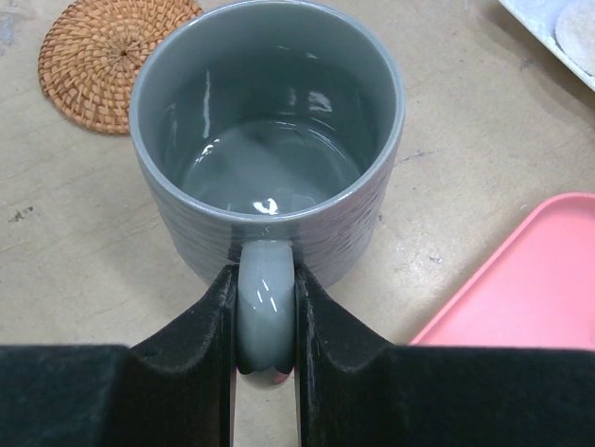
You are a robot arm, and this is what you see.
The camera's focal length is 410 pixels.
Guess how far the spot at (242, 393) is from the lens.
Close to 19.7 cm.
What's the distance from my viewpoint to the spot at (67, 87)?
Close to 23.3 cm.
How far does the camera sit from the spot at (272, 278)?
11.5 cm.
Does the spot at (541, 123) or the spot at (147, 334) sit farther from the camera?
The spot at (541, 123) is deeper.
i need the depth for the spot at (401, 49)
About 25.6 cm.
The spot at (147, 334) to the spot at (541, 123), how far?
Somewhere around 24.8 cm.
